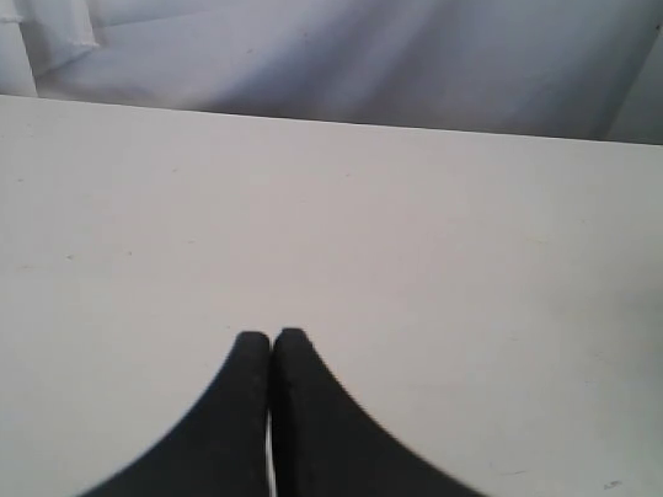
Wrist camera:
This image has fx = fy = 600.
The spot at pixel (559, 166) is 0.0 centimeters above the table.
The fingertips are 17.5 centimeters off the table.
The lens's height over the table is 26.8 centimeters.
